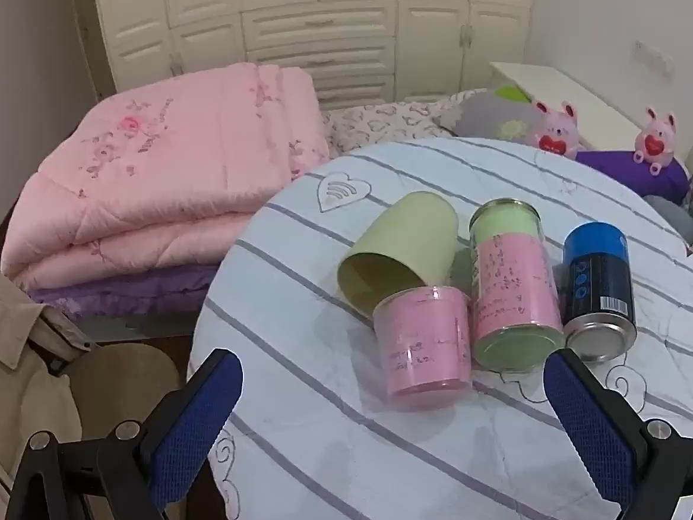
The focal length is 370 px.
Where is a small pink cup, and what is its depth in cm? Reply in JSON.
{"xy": [424, 346], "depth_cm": 21.8}
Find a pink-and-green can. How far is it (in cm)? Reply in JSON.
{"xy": [507, 285], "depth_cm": 24.6}
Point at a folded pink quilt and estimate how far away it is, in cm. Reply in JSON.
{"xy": [172, 171], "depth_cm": 72.9}
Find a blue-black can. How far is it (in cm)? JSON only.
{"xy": [596, 291], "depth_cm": 24.5}
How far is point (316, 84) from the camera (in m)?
1.827
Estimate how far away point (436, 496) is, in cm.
19.4
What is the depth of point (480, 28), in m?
1.754
